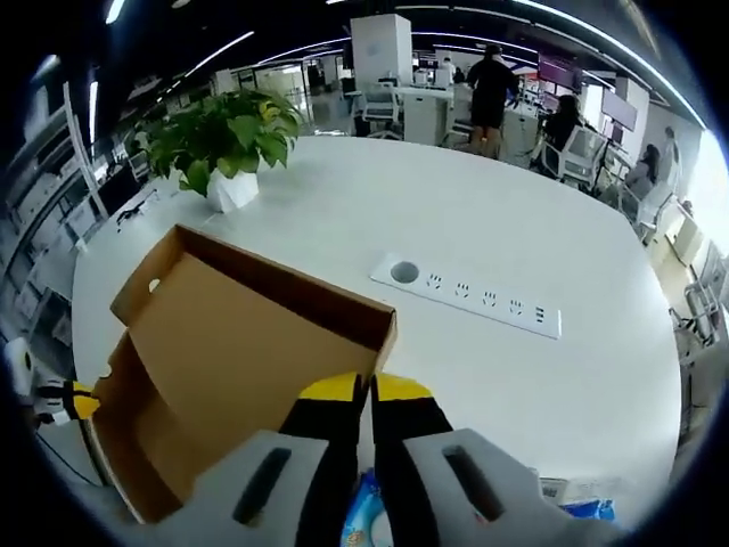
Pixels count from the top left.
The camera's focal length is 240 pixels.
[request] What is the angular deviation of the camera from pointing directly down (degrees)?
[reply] 42 degrees
